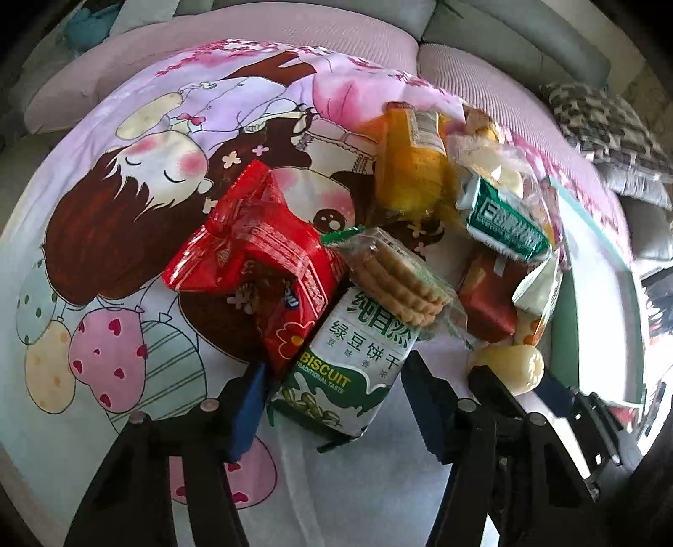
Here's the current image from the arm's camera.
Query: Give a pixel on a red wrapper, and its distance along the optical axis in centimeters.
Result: (257, 253), 8.6 centimetres
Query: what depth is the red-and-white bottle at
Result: Not in view.
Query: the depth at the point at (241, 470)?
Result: ~9.7 centimetres.
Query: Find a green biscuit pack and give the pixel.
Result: (353, 362)
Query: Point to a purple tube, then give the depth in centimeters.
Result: No purple tube in this image.
